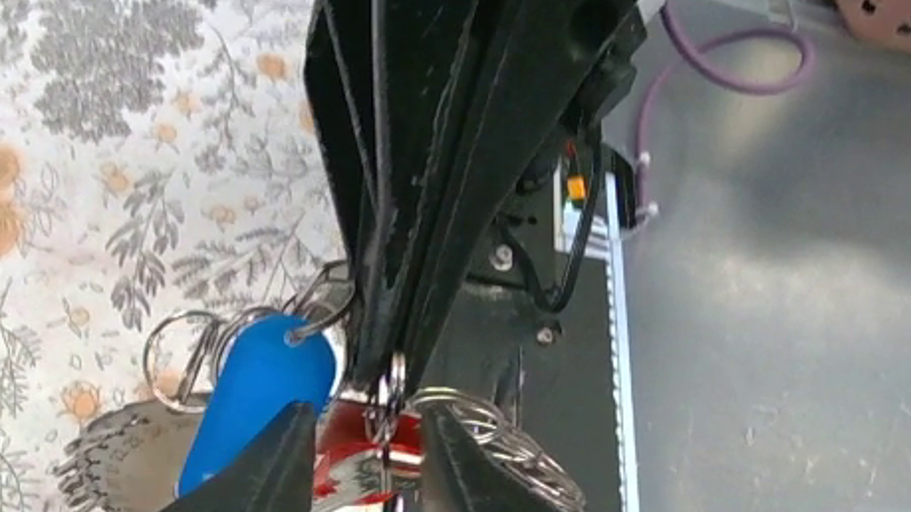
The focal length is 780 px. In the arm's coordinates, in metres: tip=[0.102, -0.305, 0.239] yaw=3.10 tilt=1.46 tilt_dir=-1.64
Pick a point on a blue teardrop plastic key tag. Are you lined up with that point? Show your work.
Blue teardrop plastic key tag: pixel (268, 376)
Where the gripper would land if it went straight down: (348, 443)
Error right in the image ≈ -0.018 m
Error up in the image ≈ 0.007 m
Image right, in the arm's axes = (cos(yaw), sin(yaw)) = (cos(3.10), sin(3.10)) = (-0.999, 0.042)
Image up, in the arm's axes = (-sin(yaw), cos(yaw)) = (-0.042, -0.999)
Move = error right × image right + error up × image up = -0.018 × (-0.999, 0.042) + 0.007 × (-0.042, -0.999) = (0.018, -0.008) m
Goal = tip + move = (0.102, -0.305) + (0.018, -0.008) = (0.120, -0.313) m
Length of the move = √(0.018² + (-0.008)²) = 0.01970 m
Lined up (within 0.02 m)? 0.01970 < 0.02, so yes
